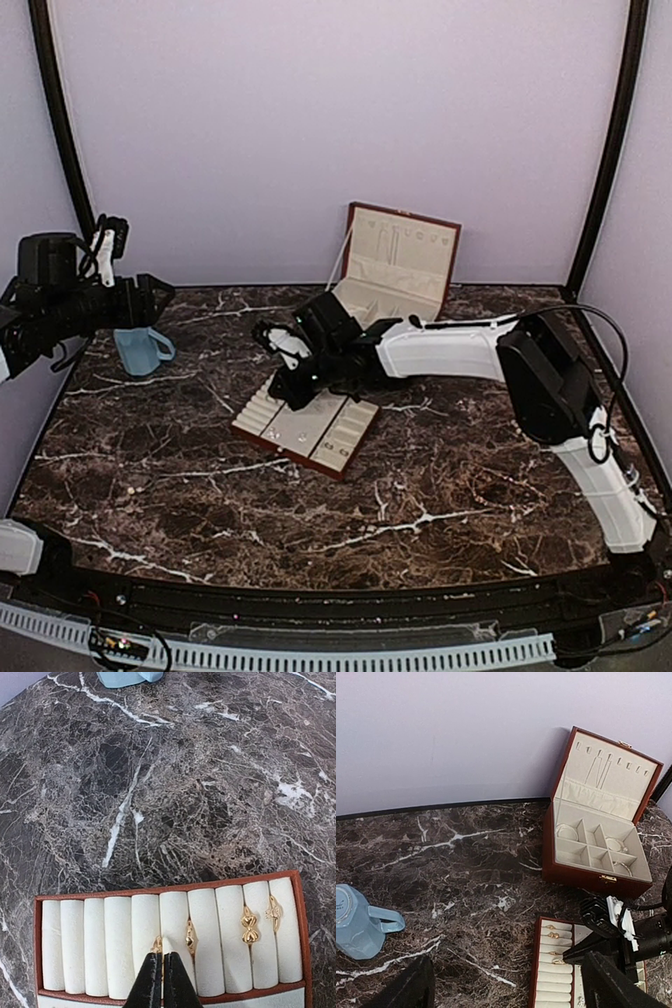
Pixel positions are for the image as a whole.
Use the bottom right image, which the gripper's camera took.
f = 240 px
Compared with the blue cup at column 347, row 921, the surface at column 652, row 835 is farther from the lens by 0.415 m.
The surface at column 656, row 859 has a depth from the camera of 0.571 m.
Looking at the surface at column 456, row 973 and the surface at column 560, row 829, what sits nearer the lens is the surface at column 456, row 973.
From where the picture was taken, the surface at column 633, row 739 is about 0.574 m away.
